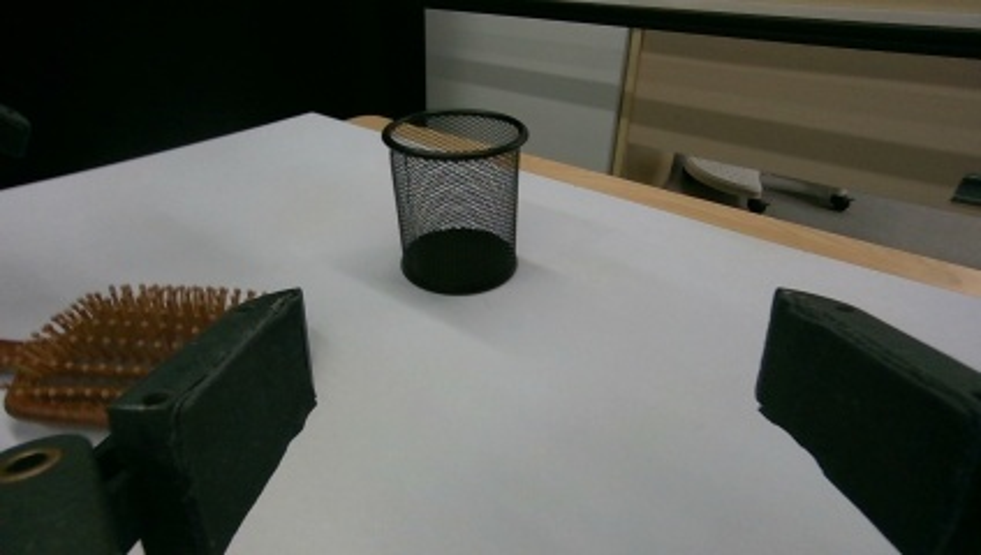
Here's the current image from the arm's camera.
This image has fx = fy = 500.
What's the range from the camera to the cup located at (456, 200)?
29.4 centimetres
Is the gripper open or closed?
The gripper is open.
I'd like to know the width of the cup located at (456, 200).
7.5 centimetres
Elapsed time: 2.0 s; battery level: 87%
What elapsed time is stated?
2.0 s
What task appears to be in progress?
Possibly tabletop object manipulation.
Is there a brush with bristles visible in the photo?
Yes, on the left.
